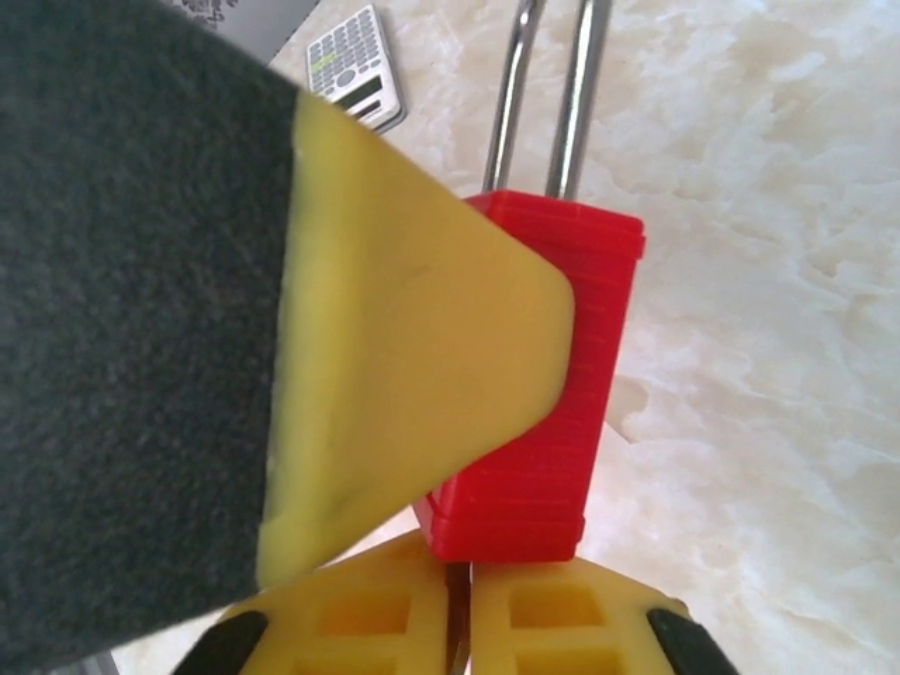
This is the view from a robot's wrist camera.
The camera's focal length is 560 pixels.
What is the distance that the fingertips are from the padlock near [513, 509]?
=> Distance is 1.1 in.
